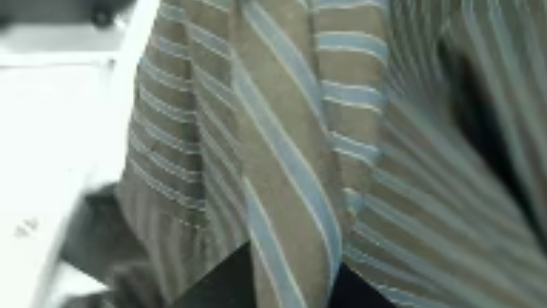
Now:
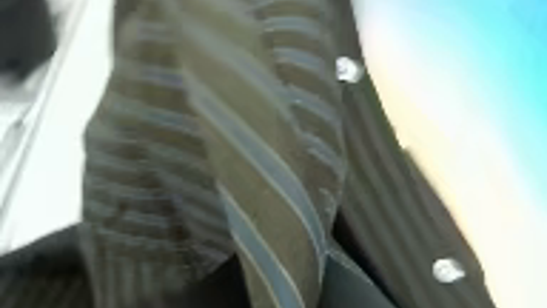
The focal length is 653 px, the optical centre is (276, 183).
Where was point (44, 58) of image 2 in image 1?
out of view
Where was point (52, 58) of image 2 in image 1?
out of view
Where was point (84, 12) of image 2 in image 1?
out of view
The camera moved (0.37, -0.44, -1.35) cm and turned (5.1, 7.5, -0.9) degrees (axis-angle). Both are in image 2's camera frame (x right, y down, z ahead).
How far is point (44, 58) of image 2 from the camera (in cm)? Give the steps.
In image 1: out of view, so can't triangulate
Estimated depth ≈ 62.8 cm
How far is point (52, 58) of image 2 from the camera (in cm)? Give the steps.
In image 1: out of view, so can't triangulate
Estimated depth ≈ 64.3 cm
